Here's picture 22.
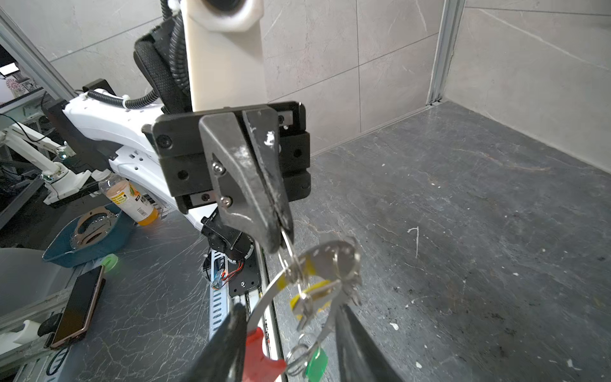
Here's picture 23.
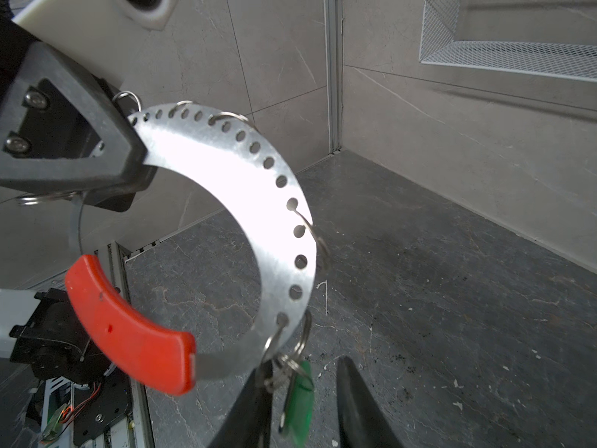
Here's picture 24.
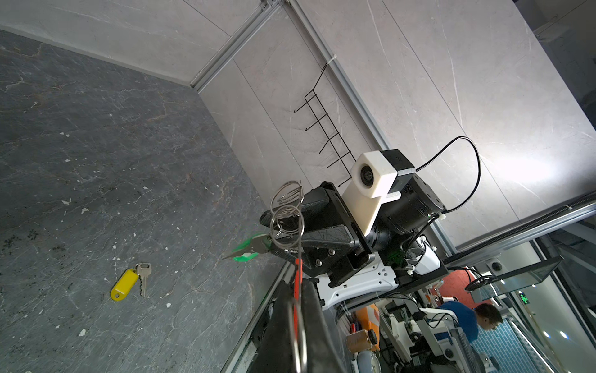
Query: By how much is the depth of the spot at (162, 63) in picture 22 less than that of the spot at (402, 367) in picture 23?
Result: 19.2 cm
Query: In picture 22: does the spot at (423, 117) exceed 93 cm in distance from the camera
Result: no
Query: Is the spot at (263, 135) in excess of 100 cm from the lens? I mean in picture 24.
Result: no
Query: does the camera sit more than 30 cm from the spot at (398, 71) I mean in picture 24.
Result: yes
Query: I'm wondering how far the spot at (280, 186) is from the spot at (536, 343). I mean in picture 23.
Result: approximately 48.8 cm
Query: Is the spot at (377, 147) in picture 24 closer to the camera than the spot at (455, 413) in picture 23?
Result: no
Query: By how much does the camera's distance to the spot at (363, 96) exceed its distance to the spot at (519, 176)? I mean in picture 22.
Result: approximately 25.4 cm
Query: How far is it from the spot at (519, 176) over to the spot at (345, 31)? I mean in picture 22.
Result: approximately 53.6 cm
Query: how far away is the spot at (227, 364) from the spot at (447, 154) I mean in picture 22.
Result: approximately 67.3 cm
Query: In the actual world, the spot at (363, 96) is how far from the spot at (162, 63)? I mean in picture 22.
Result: approximately 68.0 cm
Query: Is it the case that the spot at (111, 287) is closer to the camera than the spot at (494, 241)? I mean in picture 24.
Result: yes
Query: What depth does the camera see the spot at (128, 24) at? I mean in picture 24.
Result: approximately 52.4 cm
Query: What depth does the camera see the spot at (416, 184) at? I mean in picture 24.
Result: approximately 24.7 cm
